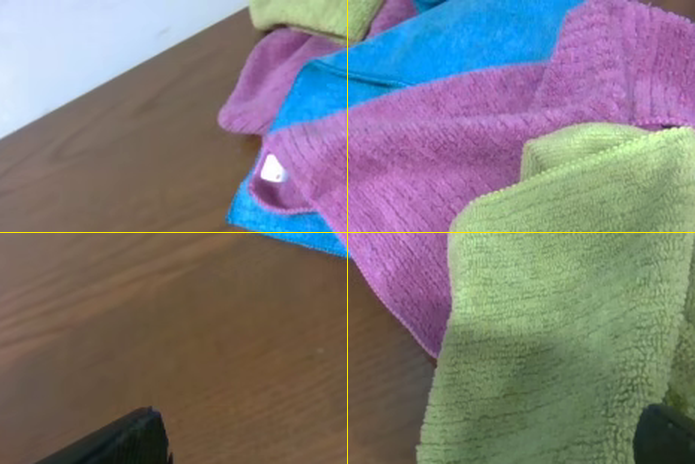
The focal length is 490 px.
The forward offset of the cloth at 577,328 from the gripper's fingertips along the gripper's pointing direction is 0.077 m.
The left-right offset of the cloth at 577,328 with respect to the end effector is 0.065 m right.
